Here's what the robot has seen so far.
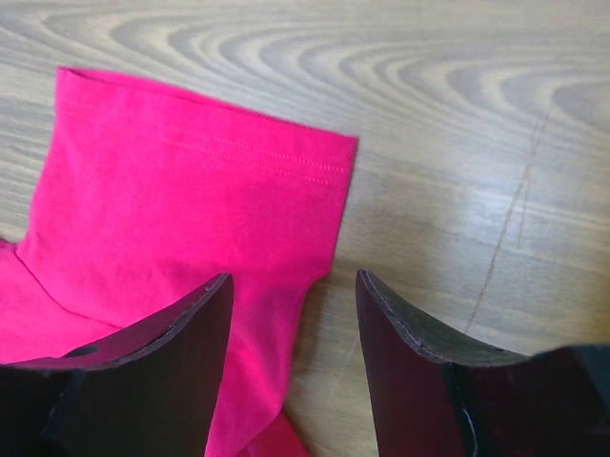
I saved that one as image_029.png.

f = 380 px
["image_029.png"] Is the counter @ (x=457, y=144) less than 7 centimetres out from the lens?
Nope
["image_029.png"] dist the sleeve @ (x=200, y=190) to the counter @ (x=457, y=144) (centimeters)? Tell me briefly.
Approximately 12.6 centimetres.
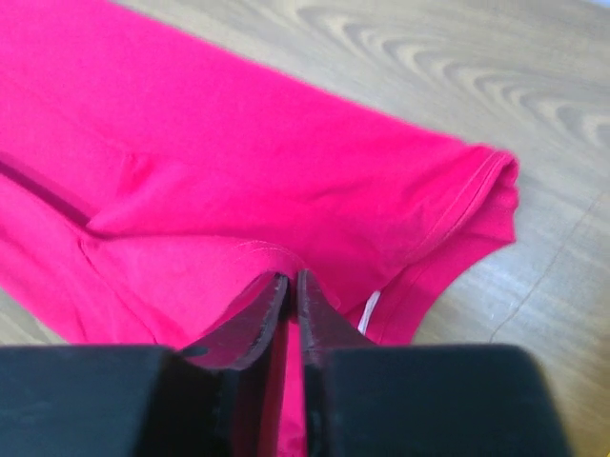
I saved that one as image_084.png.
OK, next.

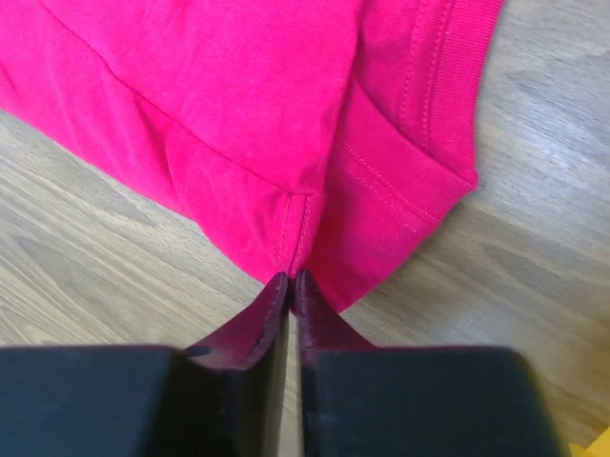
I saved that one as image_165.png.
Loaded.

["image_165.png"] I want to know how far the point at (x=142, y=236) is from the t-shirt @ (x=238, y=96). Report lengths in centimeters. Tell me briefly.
They're about 10.4 centimetres apart.
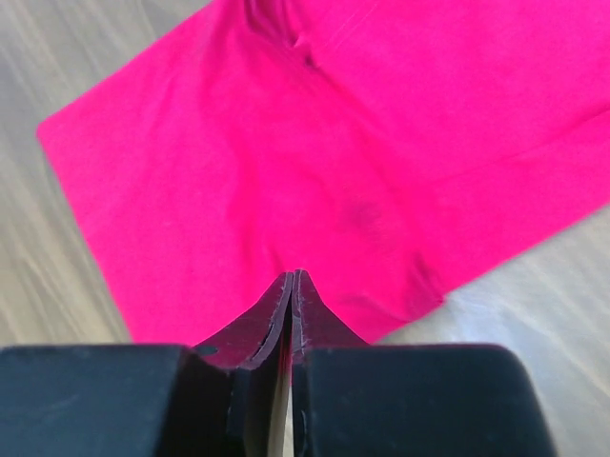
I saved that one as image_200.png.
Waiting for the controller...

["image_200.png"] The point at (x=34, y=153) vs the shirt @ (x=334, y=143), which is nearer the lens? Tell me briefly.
The shirt @ (x=334, y=143).
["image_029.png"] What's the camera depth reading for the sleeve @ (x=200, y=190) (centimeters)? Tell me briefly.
19.5 centimetres, roughly.
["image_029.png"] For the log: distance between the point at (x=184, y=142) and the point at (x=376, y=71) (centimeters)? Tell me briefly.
My estimate is 10.1 centimetres.
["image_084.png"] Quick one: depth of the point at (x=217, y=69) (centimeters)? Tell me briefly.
I'd say 26.3 centimetres.
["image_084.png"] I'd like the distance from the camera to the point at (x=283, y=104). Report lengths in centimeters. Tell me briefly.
Around 24.7 centimetres.
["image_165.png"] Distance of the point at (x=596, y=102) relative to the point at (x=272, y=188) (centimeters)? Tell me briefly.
The distance is about 11.7 centimetres.
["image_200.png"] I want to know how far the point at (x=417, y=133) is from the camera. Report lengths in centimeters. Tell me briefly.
Looks like 23.8 centimetres.
